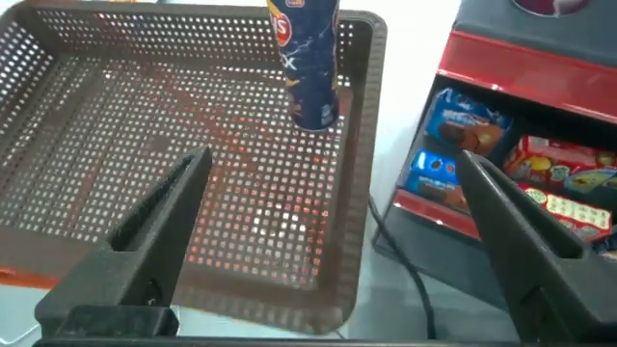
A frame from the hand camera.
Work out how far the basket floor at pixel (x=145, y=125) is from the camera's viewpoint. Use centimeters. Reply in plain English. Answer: From the look of it, the basket floor at pixel (x=145, y=125) is 43.1 centimeters from the camera.
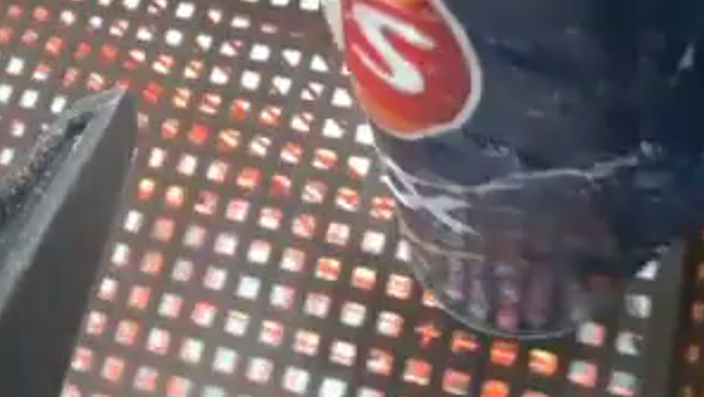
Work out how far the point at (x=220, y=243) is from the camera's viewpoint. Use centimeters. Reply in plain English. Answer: From the look of it, the point at (x=220, y=243) is 24.2 centimeters from the camera.
